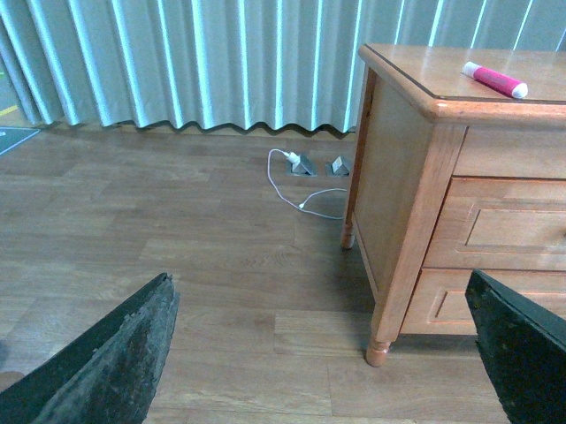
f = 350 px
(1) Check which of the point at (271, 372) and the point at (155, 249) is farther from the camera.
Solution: The point at (155, 249).
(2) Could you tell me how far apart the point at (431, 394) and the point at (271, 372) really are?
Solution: Around 29.5 cm.
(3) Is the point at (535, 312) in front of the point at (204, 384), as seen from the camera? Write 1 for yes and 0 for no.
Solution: 1
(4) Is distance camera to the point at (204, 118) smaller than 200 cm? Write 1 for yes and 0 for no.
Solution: 1
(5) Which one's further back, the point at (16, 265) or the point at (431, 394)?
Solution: The point at (16, 265).
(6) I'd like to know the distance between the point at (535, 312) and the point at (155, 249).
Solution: Around 98.8 cm.
